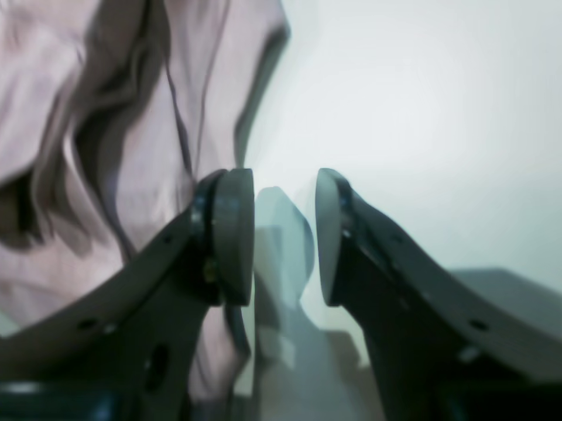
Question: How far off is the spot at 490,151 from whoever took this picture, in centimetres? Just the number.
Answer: 9.9

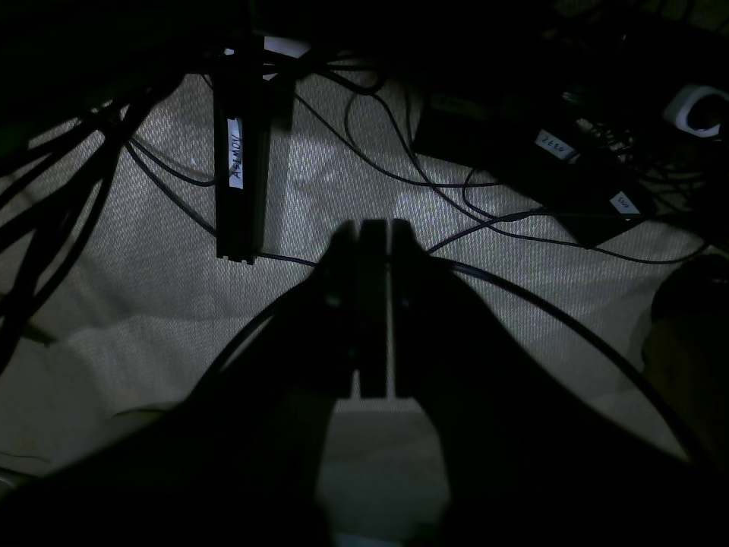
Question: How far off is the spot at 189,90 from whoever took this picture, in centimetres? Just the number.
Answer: 56.6

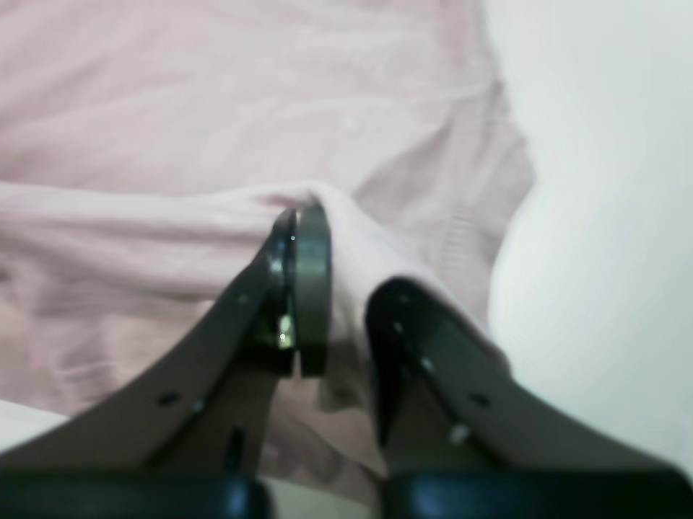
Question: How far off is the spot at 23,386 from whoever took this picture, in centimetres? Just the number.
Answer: 17.5

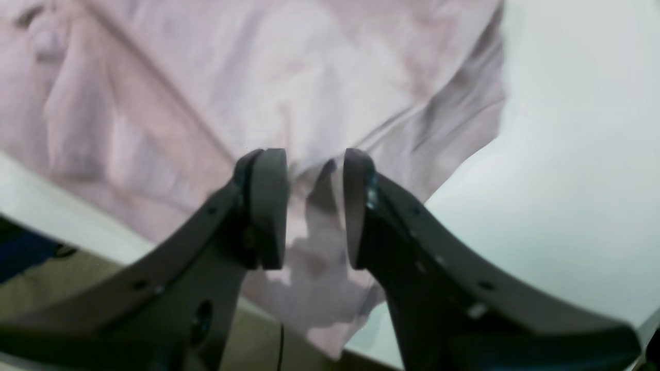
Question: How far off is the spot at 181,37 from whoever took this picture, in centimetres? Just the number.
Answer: 14.6

